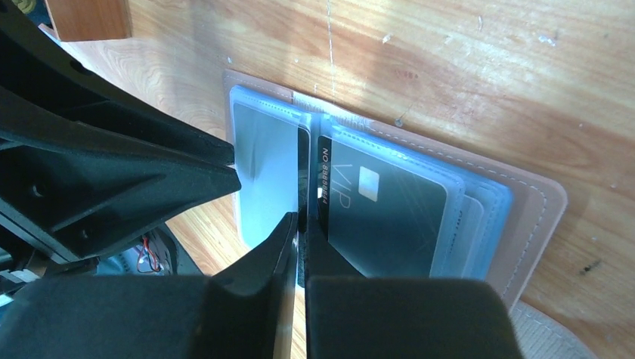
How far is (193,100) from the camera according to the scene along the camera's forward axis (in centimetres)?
21.5

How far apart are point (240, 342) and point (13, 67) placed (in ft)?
0.49

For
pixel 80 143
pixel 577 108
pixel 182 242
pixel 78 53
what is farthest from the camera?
pixel 78 53

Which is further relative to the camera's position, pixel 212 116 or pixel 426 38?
pixel 212 116

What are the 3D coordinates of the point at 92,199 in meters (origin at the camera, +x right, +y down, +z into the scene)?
(-0.097, 0.008, 0.138)

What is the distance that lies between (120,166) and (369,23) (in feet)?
0.37

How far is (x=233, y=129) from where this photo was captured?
0.18 metres

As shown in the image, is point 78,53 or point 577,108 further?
point 78,53

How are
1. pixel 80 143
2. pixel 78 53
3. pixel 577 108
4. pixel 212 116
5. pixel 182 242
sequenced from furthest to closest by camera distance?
pixel 78 53, pixel 182 242, pixel 212 116, pixel 80 143, pixel 577 108

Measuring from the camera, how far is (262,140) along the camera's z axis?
0.16m

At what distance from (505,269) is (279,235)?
72mm

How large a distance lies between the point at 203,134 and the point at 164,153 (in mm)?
28

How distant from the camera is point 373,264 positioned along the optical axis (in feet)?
0.43

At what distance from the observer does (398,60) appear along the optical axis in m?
0.10

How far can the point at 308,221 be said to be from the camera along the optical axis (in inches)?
5.03

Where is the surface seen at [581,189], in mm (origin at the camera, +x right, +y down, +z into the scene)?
(64, 2, 79)

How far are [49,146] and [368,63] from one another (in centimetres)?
11.5

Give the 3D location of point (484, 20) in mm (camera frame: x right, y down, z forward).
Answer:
(42, -40, 81)

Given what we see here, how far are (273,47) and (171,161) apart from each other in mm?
67

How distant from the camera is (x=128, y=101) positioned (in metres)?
0.15

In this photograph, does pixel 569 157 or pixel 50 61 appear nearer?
pixel 569 157

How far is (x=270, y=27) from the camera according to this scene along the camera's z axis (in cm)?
13.8

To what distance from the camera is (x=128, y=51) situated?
0.28 metres
